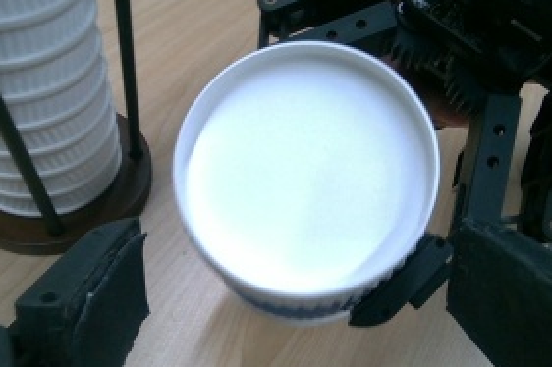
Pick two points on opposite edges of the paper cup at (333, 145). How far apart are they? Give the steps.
True size ≈ 7.4 cm
Opposite edges: (214, 265), (400, 79)
Apparent size = √((400 - 214)² + (265 - 79)²) = 263 px
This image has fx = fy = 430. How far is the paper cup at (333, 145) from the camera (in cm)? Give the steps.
Depth = focal length × true size / apparent size = 430 × 7.4 / 263 = 12.1 cm
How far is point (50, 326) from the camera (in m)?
0.067
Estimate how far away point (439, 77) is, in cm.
14.3
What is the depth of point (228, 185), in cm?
12.6
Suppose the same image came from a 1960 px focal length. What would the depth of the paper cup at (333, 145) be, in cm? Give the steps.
Depth = focal length × true size / apparent size = 1960 × 7.4 / 263 = 55.1 cm
